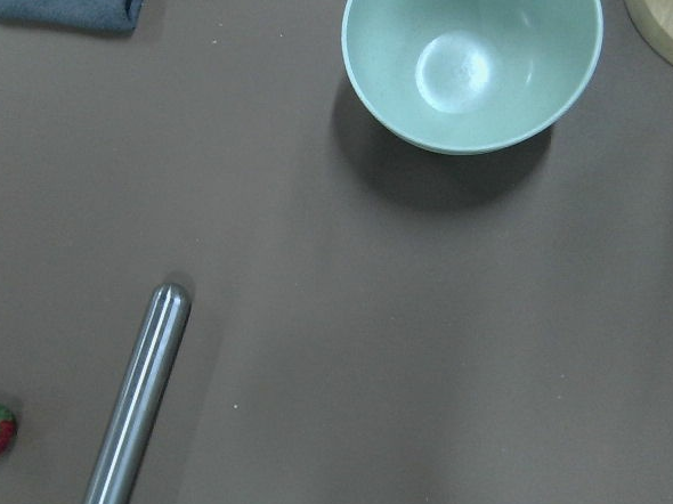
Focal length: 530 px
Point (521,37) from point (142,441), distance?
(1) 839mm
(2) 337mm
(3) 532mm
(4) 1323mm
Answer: 2
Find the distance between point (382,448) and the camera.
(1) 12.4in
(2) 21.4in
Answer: 1
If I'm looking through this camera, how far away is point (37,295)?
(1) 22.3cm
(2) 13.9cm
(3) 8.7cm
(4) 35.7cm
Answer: 4
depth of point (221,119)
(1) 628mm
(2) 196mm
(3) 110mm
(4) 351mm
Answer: 4
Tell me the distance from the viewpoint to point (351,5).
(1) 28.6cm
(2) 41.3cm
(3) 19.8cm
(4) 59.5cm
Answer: 1
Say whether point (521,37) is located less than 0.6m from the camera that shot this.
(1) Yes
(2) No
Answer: 1
